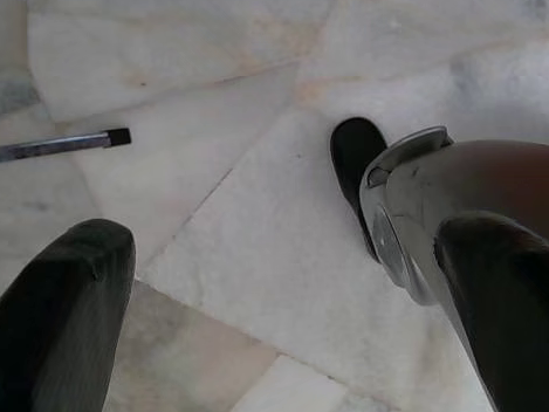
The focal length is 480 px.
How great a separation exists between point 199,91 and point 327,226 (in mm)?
238

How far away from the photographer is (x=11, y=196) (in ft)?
2.124

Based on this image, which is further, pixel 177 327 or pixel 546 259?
pixel 177 327

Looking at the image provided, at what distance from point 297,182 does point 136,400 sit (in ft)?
1.326

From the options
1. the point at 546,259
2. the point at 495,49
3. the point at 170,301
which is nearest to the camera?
the point at 546,259

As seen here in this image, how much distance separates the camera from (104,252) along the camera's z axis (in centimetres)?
8.2

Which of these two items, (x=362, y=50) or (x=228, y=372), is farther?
(x=228, y=372)

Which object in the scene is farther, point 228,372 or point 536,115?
point 228,372

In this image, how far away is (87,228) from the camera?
92 mm

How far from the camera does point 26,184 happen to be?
2.108 ft

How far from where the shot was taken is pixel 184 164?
62.1 cm

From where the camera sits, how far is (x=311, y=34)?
578 millimetres

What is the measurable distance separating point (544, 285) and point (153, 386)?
2.298 feet

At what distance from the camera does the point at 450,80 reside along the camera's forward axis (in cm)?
57.7

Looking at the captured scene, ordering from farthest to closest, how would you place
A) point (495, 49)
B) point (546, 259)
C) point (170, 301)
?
point (170, 301) > point (495, 49) > point (546, 259)

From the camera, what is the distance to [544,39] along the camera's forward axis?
1.841 feet

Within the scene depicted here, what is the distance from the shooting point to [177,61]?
0.596 meters

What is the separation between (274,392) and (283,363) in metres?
0.048

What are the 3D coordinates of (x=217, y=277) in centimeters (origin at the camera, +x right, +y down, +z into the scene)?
(-7.6, 9.8, 64.7)

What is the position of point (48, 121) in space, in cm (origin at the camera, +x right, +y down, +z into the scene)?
(-29.9, -11.3, 62.2)

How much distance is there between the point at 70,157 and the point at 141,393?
1.166ft

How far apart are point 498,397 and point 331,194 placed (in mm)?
533

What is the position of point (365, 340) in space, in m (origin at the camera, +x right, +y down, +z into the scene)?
(0.125, 0.181, 0.645)
